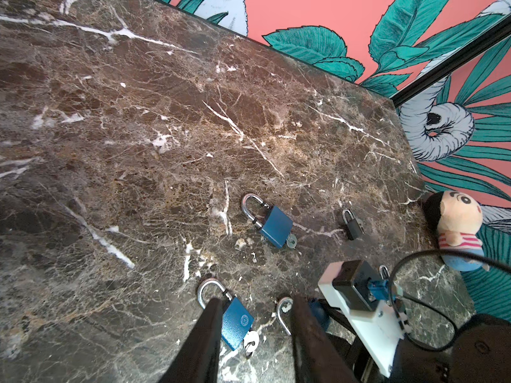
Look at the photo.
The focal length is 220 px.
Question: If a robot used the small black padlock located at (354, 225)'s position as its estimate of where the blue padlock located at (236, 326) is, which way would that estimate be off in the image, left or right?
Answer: right

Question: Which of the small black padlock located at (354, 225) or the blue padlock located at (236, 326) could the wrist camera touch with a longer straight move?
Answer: the small black padlock

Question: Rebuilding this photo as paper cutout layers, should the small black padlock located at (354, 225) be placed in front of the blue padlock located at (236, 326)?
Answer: no

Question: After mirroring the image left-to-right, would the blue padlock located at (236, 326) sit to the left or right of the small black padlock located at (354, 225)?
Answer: right

